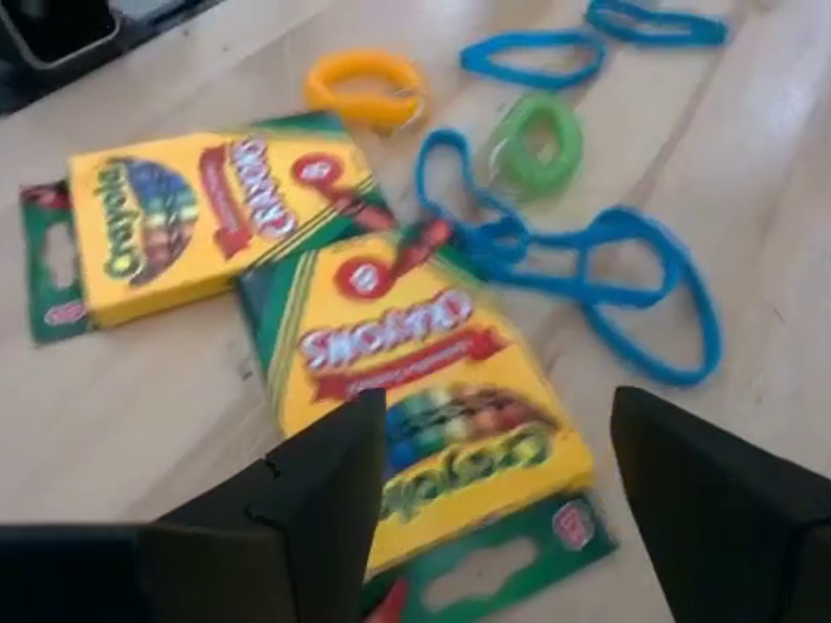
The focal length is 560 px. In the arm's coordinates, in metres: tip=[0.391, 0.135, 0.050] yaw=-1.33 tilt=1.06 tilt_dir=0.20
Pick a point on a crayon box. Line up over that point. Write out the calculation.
Crayon box: at (416, 390)
Where the gripper would land: (476, 488)
Offset right in the picture ≈ -0.016 m
Offset up in the picture ≈ 0.026 m
Picture right, in the arm's axes = (cos(yaw), sin(yaw)) = (cos(-1.33), sin(-1.33)) = (0.238, -0.971)
Picture up, in the arm's axes = (-sin(yaw), cos(yaw)) = (0.971, 0.238)
Move = offset right × picture right + offset up × picture up = -0.016 × (0.238, -0.971) + 0.026 × (0.971, 0.238) = (0.021, 0.022) m
Target = tip + move = (0.391, 0.135) + (0.021, 0.022) = (0.412, 0.157) m
Distance to move = √(0.021² + 0.022²) = 0.030 m
Already lined up (within 0.02 m)? 0.030 ≥ 0.02, so no
